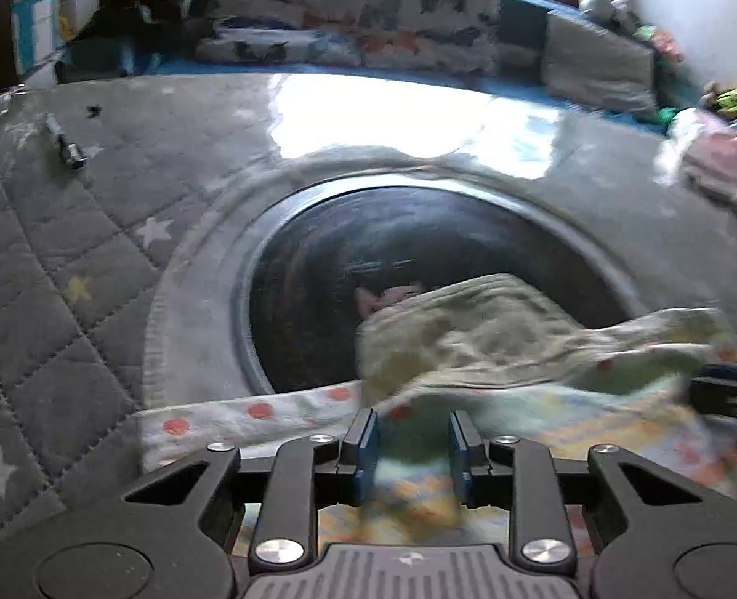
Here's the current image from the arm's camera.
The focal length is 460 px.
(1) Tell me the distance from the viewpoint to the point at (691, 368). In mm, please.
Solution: About 237 mm.
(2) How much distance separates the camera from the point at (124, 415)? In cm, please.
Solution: About 19.2 cm.
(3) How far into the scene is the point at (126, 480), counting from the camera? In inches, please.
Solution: About 6.6 in.
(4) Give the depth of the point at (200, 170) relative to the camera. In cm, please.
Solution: About 36.1 cm.
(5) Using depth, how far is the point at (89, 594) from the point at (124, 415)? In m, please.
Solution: About 0.167 m.
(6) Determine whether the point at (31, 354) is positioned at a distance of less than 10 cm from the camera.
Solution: No.
